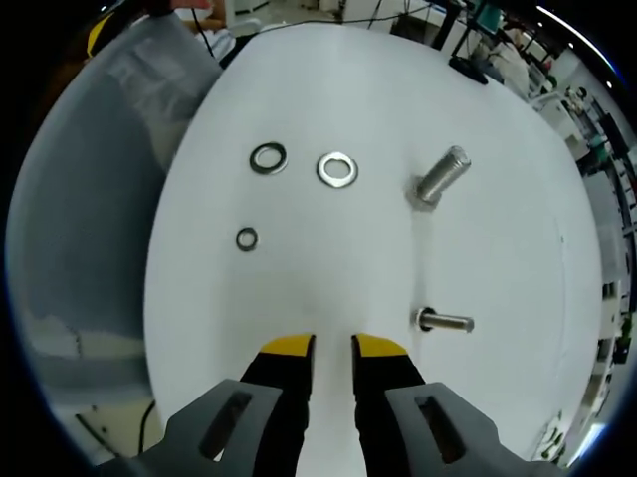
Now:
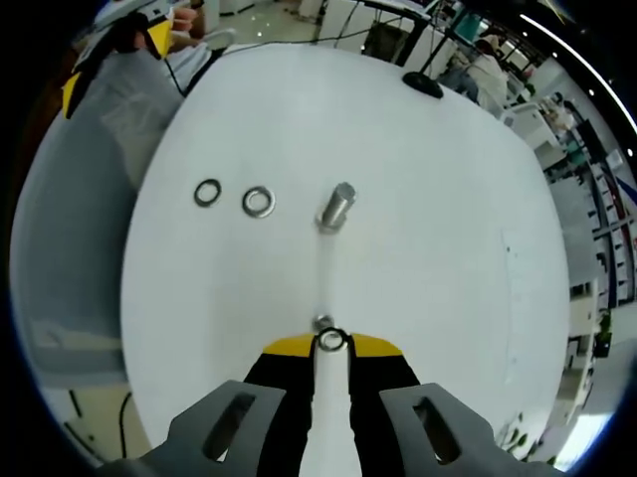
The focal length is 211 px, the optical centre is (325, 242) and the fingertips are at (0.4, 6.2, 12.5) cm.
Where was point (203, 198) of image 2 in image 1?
[263, 164]
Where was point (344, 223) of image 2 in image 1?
[440, 197]
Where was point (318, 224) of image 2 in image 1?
[411, 197]
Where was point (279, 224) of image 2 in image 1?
[364, 195]
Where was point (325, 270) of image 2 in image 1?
[423, 253]
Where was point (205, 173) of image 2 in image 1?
[262, 137]
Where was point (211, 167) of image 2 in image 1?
[269, 130]
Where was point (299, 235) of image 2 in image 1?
[389, 210]
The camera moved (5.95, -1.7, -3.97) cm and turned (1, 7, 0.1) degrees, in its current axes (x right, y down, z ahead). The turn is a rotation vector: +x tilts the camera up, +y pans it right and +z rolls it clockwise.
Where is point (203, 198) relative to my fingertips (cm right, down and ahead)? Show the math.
Match in image 1: (263, 164)
Lens distortion: large, but it mostly cancels out here
Without the rotation = (263, 164) rotated by (-1, -7, -0.1) degrees = (234, 165)
Parallax in y = 165 − 198 = -33 px
Pixels from centre = 165 − 242 = -77 px
Depth = (focal length × move down − pixels from centre × move ahead) / parallax = (211 × (-1.7) − (-77) × (-3.97)) / (-33) = (-358.7 − 305.69) / (-33) = -664.39 / (-33) = 20.1 cm
Right of the camera ≈ -13.3 cm
Down from the camera ≈ -4.9 cm
From the fingertips = (right, down, depth) − fingertips = (-13.3, -4.9, 20.1) − (0.4, 6.2, 12.5) = (-13.7, -11.1, 7.6) cm
Is that point where the fingertips would close? no
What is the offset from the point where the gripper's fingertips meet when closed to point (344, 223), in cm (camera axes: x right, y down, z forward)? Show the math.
Match in image 1: (440, 197)
Lens distortion: too large to triangulate
Estimated depth ≈ 22.2 cm
Right of the camera = (x − centre x) × depth / focal length = (344 − 325) × 22.2 / 211 = 2.0 cm
Down from the camera = (y − centre y) × depth / focal length = (223 − 242) × 22.2 / 211 = -2.0 cm
From the fingertips = (right, down, depth) − fingertips = (2.0, -2.0, 22.2) − (0.4, 6.2, 12.5) = (1.6, -8.2, 9.7) cm
Is that point where the fingertips would close? no
